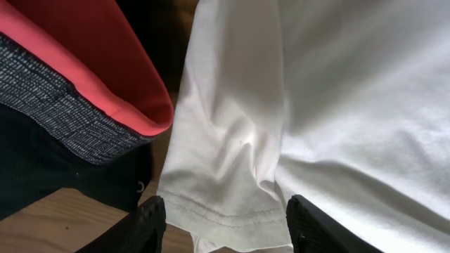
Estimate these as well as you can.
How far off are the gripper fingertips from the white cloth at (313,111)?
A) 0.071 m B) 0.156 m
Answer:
A) 0.071 m
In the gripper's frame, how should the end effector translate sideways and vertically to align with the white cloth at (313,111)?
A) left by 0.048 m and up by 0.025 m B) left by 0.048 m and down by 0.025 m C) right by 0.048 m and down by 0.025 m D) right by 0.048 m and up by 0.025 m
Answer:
D) right by 0.048 m and up by 0.025 m
